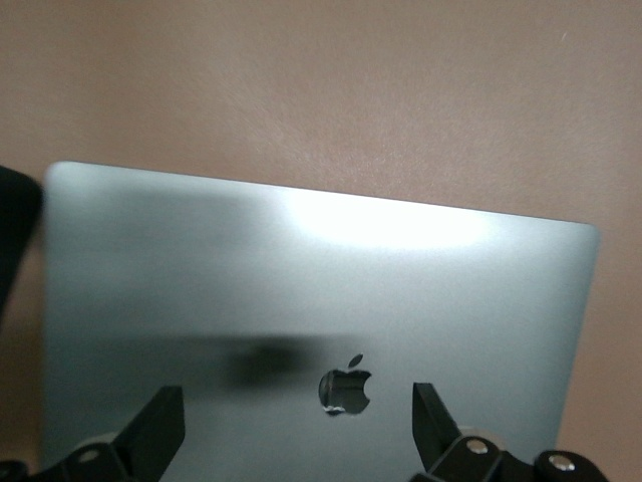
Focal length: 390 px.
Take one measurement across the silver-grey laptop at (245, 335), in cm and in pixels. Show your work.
Actual size ≈ 30.7 cm
Edge pixels: (46, 312), (569, 373)
Size in pixels = sqrt((569 - 46)^2 + (373 - 312)^2) = 527 px
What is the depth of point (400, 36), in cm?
20.6
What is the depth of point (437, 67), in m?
0.212
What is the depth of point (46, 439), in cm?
19.6
